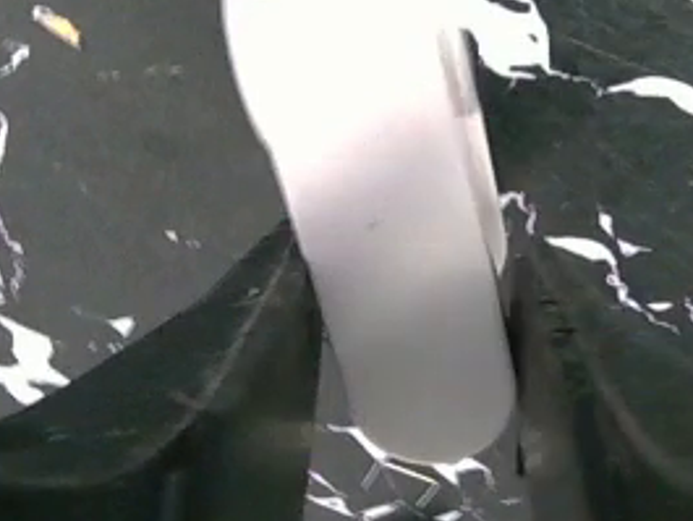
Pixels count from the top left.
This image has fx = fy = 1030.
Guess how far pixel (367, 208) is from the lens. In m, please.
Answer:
About 0.126 m.
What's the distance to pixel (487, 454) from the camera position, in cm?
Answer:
About 19.7 cm.
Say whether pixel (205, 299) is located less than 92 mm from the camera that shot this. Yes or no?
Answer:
No.
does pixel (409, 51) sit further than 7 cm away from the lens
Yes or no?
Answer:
Yes.
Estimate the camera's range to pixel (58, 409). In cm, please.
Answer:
About 8.7 cm.
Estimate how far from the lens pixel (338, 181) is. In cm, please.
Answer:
About 12.5 cm.
